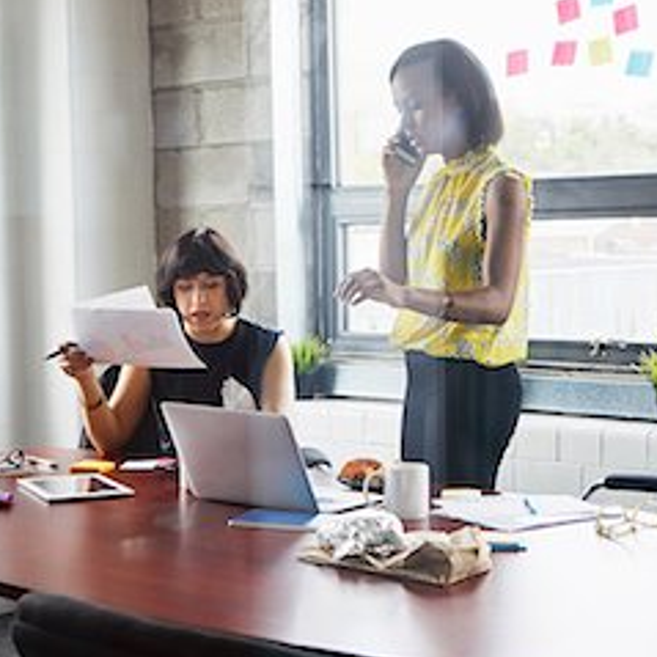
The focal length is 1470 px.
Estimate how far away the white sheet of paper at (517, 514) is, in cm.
228.3
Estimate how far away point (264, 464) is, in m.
2.373
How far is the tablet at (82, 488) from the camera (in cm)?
260.9
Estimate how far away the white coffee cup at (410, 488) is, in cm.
229.9
